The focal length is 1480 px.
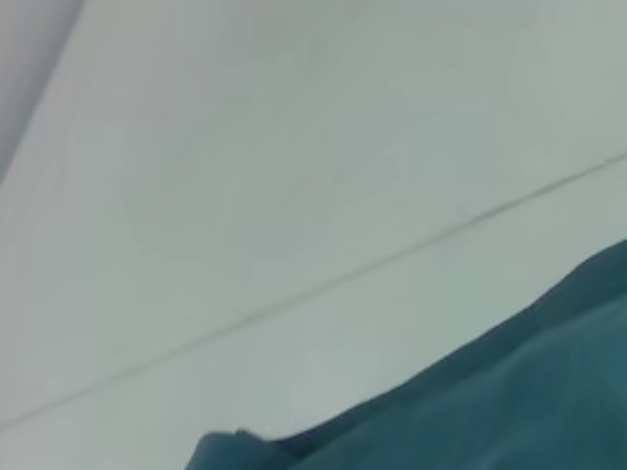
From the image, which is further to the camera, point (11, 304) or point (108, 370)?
point (11, 304)

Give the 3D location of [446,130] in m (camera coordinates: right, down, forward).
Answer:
(0.053, -0.041, 0.588)

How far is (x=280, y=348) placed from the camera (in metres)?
0.595

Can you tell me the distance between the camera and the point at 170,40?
0.946 meters

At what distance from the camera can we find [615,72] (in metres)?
0.514

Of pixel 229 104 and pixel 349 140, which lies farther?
pixel 229 104

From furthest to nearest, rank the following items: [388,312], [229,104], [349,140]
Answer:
[229,104], [349,140], [388,312]

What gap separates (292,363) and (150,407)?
0.107 m

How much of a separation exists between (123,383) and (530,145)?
0.258 meters

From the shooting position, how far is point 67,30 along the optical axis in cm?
114.3

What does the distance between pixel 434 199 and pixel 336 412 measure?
0.092 m

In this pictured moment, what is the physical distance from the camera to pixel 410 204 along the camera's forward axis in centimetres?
57.7

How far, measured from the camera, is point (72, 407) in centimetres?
73.5

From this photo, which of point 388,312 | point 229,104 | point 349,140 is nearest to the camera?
point 388,312

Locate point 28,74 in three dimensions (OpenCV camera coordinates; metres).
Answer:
(-0.205, -0.115, 1.110)

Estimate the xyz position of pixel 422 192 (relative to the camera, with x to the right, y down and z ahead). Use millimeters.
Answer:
(42, -17, 575)

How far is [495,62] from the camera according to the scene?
588 millimetres

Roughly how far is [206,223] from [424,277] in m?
0.215

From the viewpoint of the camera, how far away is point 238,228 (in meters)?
0.696

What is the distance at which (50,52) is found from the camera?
1.128m

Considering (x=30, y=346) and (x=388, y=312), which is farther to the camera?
(x=30, y=346)

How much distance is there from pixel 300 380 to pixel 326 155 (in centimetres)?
13.5

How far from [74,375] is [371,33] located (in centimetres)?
22.8
